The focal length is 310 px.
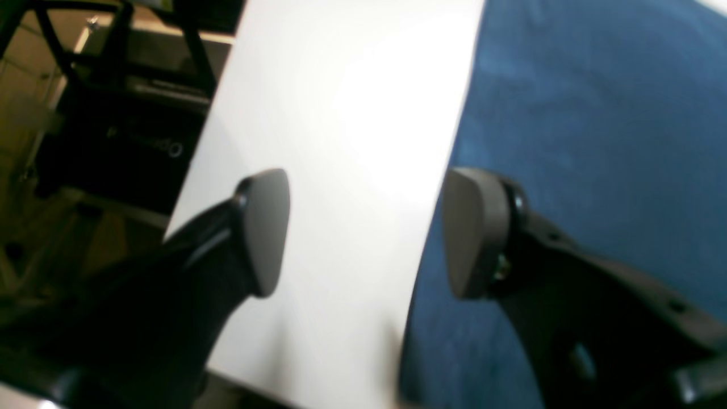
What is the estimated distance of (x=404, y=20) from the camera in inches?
10.32

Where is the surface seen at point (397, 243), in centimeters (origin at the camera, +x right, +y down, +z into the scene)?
(2.1, 2.7, 22.8)

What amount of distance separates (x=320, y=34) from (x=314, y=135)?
0.319ft

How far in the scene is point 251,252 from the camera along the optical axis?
84 mm

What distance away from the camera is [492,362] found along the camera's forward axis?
0.20 metres

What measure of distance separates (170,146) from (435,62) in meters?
0.79

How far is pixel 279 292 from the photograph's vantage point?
0.24m

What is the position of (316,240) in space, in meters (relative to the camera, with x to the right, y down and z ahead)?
(-0.042, 0.025, 0.240)

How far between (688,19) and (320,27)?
290 mm

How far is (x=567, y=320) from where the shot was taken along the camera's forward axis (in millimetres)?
67

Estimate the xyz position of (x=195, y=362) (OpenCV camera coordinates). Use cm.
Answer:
(-4.2, 3.7, 7.3)

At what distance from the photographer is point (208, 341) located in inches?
3.04

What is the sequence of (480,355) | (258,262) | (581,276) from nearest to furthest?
(581,276) < (258,262) < (480,355)

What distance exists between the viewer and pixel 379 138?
0.806 feet

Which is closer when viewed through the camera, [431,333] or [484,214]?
[484,214]

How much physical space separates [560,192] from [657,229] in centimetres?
6.3

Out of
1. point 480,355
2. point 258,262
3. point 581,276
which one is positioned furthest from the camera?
point 480,355

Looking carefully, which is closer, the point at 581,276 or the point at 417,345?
the point at 581,276

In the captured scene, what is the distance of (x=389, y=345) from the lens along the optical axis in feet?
0.70

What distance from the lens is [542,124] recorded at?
224 mm

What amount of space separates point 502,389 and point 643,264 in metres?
0.12

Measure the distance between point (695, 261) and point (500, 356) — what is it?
0.14 metres

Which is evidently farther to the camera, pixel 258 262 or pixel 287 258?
pixel 287 258
